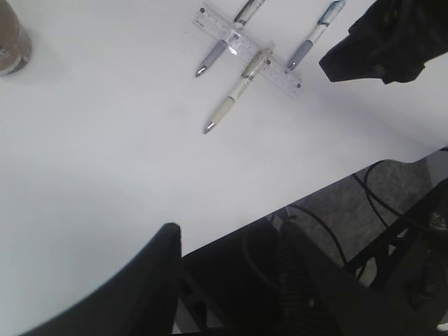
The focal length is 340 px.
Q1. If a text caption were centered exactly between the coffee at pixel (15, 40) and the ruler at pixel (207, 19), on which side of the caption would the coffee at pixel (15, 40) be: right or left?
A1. Left.

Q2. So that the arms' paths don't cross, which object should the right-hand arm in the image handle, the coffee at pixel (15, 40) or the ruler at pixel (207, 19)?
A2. The ruler.

